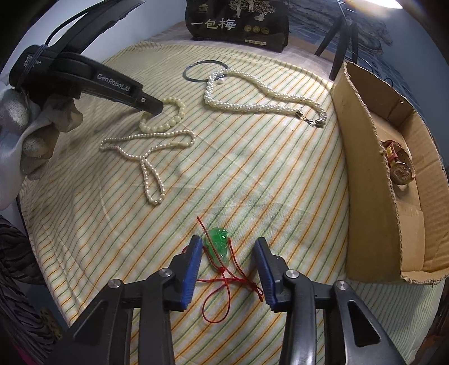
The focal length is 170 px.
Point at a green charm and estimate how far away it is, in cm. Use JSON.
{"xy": [219, 235], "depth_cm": 12.6}
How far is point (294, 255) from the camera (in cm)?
11.9
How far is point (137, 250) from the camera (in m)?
0.123
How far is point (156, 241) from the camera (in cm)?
12.6
